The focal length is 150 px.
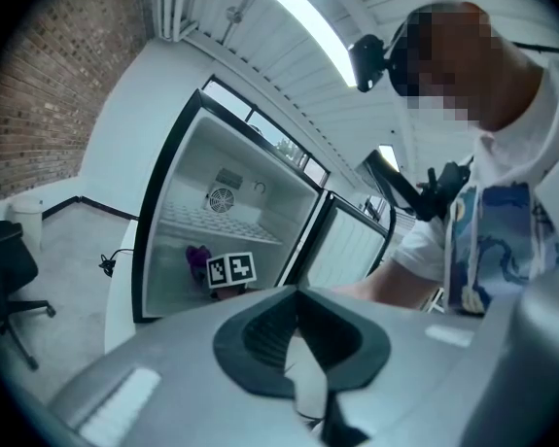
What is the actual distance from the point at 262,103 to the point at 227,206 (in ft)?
8.44

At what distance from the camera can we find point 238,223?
0.46m

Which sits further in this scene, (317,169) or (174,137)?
(317,169)

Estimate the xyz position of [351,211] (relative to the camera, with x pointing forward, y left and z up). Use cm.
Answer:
(42.4, -22.2, 3.7)

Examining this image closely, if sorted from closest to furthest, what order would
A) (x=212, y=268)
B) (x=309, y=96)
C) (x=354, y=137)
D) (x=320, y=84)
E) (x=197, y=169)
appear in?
(x=212, y=268)
(x=197, y=169)
(x=320, y=84)
(x=309, y=96)
(x=354, y=137)

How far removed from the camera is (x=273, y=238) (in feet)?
1.54

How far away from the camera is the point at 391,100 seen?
3.630 feet

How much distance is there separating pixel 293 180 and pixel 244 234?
0.611 ft

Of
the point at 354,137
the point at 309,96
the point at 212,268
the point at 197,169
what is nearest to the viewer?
the point at 212,268

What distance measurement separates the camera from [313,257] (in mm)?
409

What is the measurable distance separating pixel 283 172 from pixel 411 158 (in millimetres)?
2455

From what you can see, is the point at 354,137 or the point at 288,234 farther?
the point at 354,137

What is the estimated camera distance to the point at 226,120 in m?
0.19

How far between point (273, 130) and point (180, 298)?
2.96 meters

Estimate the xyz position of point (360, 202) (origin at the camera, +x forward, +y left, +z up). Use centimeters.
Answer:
(435.3, -260.8, 66.9)

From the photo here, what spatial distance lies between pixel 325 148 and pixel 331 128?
593 millimetres

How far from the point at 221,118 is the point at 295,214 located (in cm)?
32.4

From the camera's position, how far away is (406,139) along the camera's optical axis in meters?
1.32

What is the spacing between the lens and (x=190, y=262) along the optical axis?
1.236 feet

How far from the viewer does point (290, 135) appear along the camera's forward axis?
2740 mm

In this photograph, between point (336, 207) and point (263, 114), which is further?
point (263, 114)

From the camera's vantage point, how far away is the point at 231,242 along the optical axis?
0.54m

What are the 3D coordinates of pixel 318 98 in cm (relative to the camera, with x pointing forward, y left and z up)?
(173.1, -54.5, 185.4)
